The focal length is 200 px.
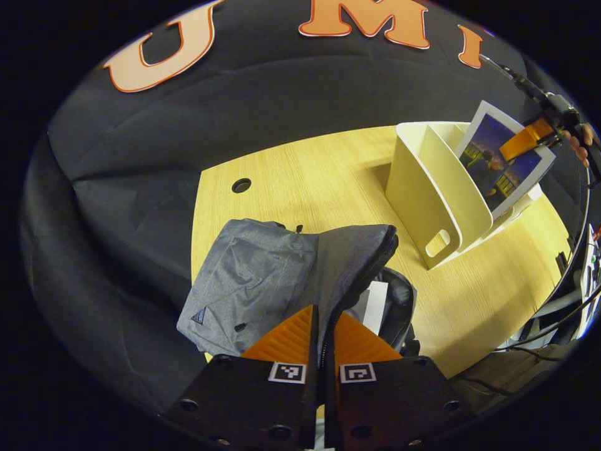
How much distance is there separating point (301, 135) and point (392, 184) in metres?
0.344

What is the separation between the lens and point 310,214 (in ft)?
1.443

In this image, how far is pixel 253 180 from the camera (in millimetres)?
537

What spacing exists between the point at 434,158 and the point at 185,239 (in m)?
0.879

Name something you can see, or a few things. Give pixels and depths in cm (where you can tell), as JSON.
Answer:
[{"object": "white book", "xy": [377, 305], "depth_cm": 28.1}, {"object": "wooden table", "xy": [318, 181], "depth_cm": 49.1}, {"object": "cream bookshelf", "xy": [437, 188]}]

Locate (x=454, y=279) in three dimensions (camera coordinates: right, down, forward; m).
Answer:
(0.305, 0.122, 0.299)

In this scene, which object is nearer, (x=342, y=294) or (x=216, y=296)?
(x=342, y=294)

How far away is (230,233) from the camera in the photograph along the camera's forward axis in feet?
1.295

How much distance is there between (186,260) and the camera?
0.739 m

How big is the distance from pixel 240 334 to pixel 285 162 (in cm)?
49.9

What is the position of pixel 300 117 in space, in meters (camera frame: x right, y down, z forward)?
(-0.007, -0.350, 0.496)

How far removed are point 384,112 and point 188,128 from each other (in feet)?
1.945

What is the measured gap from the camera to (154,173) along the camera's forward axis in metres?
0.512

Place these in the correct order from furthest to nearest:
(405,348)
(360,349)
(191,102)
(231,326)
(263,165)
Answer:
(263,165) → (191,102) → (231,326) → (405,348) → (360,349)

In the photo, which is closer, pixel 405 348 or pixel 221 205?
pixel 405 348

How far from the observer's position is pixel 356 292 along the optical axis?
0.390 ft

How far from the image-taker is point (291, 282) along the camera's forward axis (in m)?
0.321

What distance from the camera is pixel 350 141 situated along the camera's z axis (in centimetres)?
56.6
